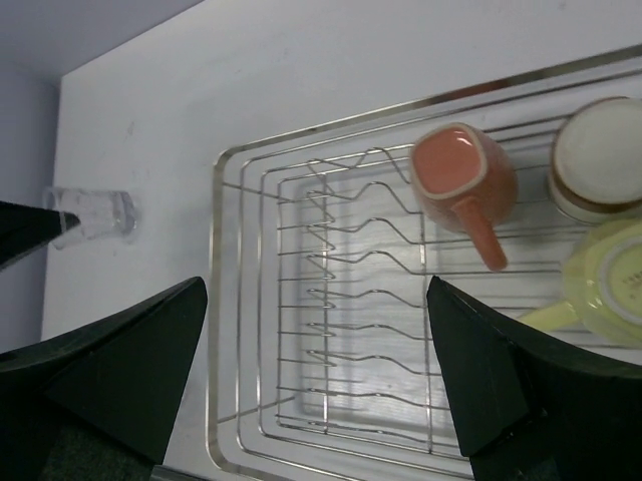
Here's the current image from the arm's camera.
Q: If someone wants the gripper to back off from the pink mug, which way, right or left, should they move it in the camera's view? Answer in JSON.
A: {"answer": "left"}
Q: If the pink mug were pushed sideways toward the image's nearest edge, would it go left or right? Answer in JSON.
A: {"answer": "right"}
